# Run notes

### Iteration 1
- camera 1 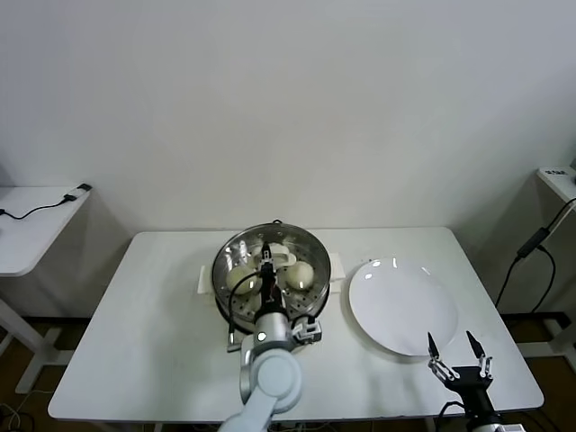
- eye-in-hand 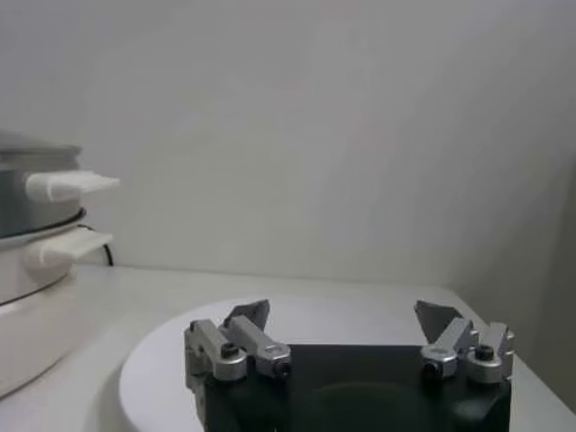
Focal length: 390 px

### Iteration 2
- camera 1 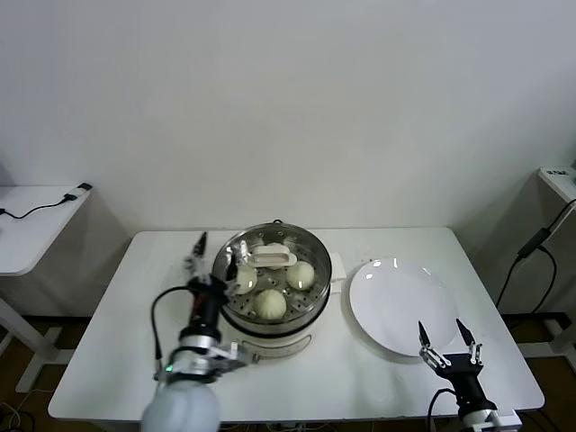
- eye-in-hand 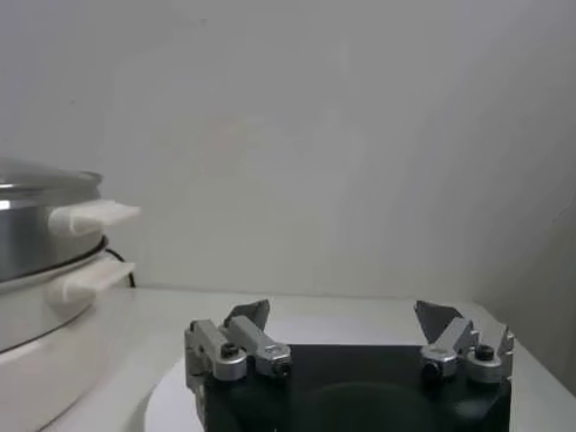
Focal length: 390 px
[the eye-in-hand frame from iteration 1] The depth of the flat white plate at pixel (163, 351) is 16.6 inches.
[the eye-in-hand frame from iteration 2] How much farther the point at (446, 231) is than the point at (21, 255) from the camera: 13.3 inches.
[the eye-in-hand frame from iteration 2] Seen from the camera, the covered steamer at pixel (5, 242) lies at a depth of 12.5 inches.
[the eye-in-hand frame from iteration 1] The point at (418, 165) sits 26.7 inches from the camera.
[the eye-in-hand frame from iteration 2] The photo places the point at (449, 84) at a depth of 24.5 inches.
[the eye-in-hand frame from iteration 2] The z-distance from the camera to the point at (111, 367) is 18.5 inches.
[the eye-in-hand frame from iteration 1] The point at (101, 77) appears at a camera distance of 27.1 inches.
